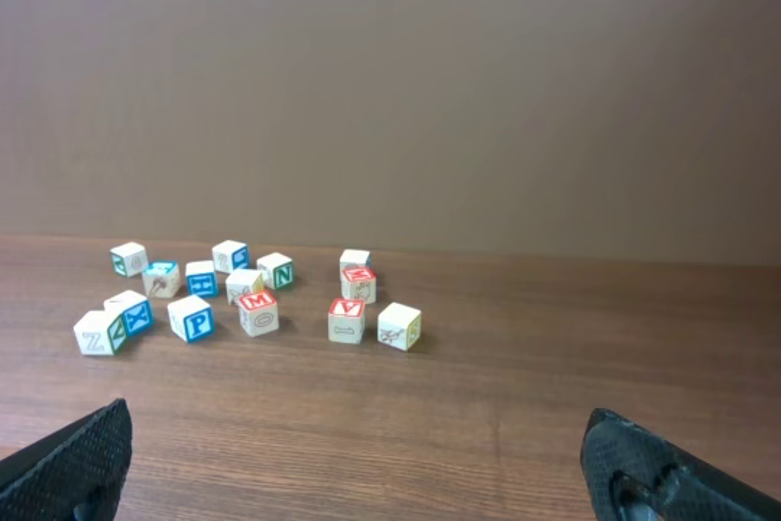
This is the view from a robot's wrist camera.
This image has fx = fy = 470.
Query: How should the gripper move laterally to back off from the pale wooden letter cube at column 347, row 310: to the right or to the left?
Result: right
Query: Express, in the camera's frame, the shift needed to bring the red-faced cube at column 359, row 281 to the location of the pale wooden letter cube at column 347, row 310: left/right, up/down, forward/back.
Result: 1.1 centimeters to the left, 2.4 centimeters down, 5.5 centimeters back
